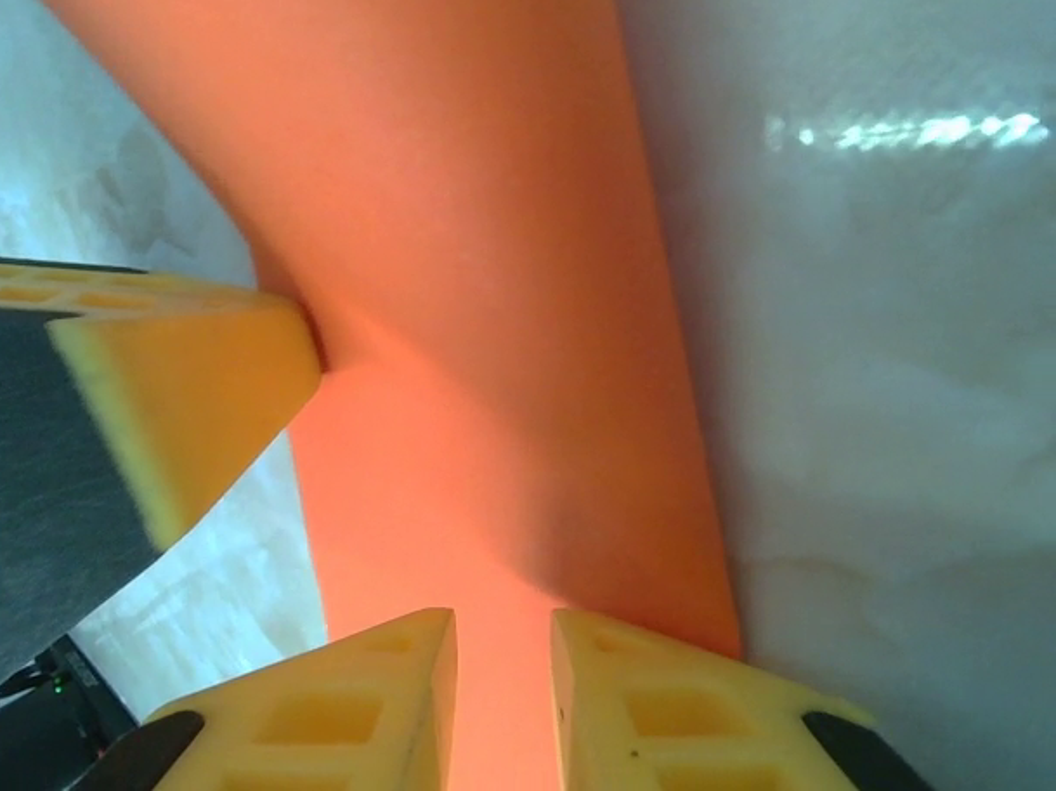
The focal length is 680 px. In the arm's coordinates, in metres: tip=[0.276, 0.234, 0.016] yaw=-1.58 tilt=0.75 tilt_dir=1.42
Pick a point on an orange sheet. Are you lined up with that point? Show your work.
Orange sheet: pixel (415, 130)
Where the gripper would land, going straight down: (545, 609)
Offset right in the image ≈ -0.021 m
Offset up in the image ≈ 0.065 m
Image right, in the arm's axes = (cos(yaw), sin(yaw)) = (cos(-1.58), sin(-1.58)) = (-0.009, -1.000)
Image up, in the arm's axes = (-sin(yaw), cos(yaw)) = (1.000, -0.009)
Move = offset right * image right + offset up * image up = -0.021 * (-0.009, -1.000) + 0.065 * (1.000, -0.009) = (0.065, 0.020) m
Goal = tip + move = (0.276, 0.234) + (0.065, 0.020) = (0.341, 0.254) m
Distance to move = sqrt(0.065^2 + 0.020^2) = 0.068 m
Lined up (within 0.02 m)? 0.068 >= 0.02, so no
